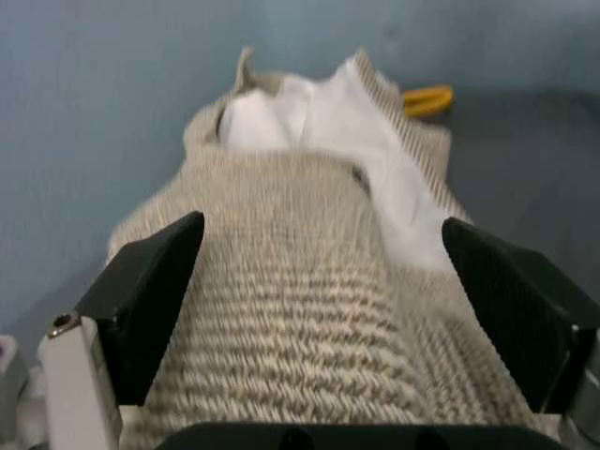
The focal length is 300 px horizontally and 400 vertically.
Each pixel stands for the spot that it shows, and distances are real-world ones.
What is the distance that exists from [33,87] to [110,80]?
10.3 centimetres

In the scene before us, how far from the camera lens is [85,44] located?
0.476m

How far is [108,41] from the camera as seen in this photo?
497 mm

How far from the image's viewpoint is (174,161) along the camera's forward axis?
609 mm

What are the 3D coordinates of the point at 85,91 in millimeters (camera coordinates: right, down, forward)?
(-341, -164, 485)

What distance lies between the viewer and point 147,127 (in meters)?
0.562

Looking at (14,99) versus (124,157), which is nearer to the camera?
(14,99)

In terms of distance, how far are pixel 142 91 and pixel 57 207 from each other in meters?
0.203

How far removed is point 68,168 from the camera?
1.580 feet

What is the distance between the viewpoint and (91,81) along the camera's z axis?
0.488 metres

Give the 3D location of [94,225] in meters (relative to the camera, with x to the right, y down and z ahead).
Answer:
(-0.349, -0.002, 0.519)

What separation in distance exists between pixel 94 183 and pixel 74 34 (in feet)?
0.571

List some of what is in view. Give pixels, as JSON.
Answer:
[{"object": "knit fabric", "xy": [292, 308]}]

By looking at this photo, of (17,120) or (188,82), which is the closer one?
(17,120)

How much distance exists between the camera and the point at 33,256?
46.4 cm

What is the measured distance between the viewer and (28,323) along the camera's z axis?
0.448 m

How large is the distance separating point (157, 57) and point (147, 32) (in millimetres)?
33

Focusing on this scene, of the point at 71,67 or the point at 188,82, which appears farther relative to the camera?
the point at 188,82
